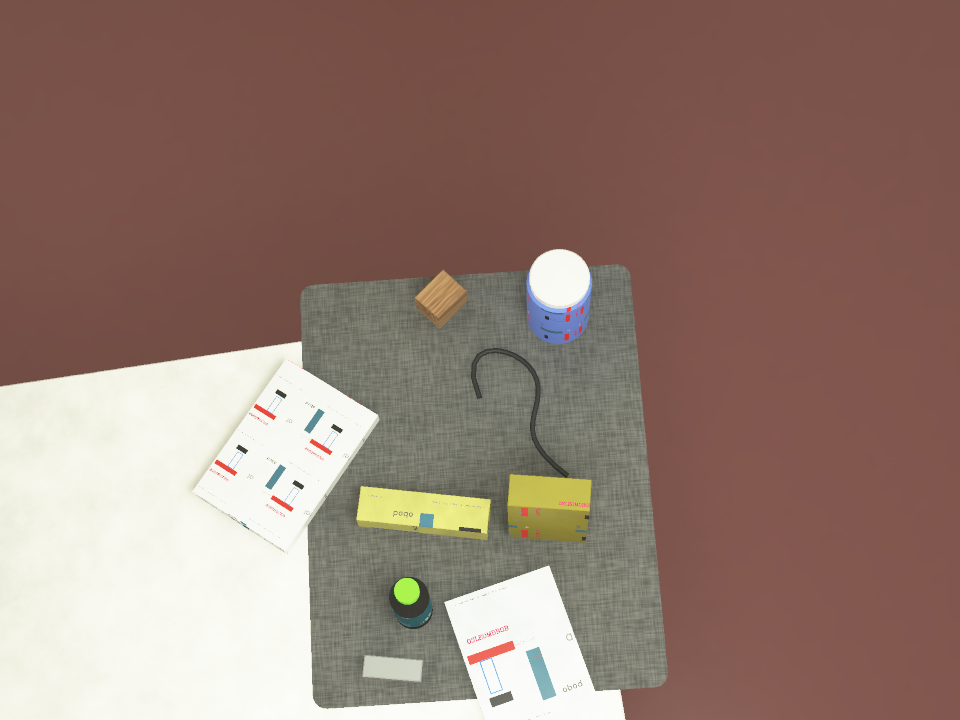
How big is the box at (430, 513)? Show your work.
True size: about 16.7 cm
Edge pixels: (358, 506), (489, 519)
Size in the image = sqrt((489 - 358)^2 + (519 - 506)^2) = 132 px
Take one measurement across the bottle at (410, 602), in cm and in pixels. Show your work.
True size: about 4.6 cm
Edge pixels: (393, 608), (429, 596)
Size in the image = sqrt((429 - 393)^2 + (608 - 596)^2) = 38 px
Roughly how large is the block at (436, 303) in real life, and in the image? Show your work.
True size: about 6.1 cm
Edge pixels: (425, 315), (457, 282)
Size in the image = sqrt((457 - 425)^2 + (315 - 282)^2) = 46 px
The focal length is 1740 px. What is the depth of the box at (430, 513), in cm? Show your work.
Depth = focal length * true size / size in the image = 1740 * 16.7 / 132 = 220.1 cm
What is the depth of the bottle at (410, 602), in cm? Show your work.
Depth = focal length * true size / size in the image = 1740 * 4.6 / 38 = 210.6 cm
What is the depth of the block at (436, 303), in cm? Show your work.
Depth = focal length * true size / size in the image = 1740 * 6.1 / 46 = 230.7 cm
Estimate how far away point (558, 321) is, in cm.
222.7
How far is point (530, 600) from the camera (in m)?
2.197
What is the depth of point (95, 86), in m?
3.432
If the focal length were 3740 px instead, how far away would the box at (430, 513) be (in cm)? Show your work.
Depth = focal length * true size / size in the image = 3740 * 16.7 / 132 = 473.2 cm
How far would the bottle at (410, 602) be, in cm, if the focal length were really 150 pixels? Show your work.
Depth = focal length * true size / size in the image = 150 * 4.6 / 38 = 18.2 cm
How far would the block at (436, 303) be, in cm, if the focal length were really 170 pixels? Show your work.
Depth = focal length * true size / size in the image = 170 * 6.1 / 46 = 22.5 cm
